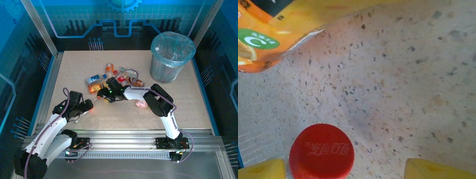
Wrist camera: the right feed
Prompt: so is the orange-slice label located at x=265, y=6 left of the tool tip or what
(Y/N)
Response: Y

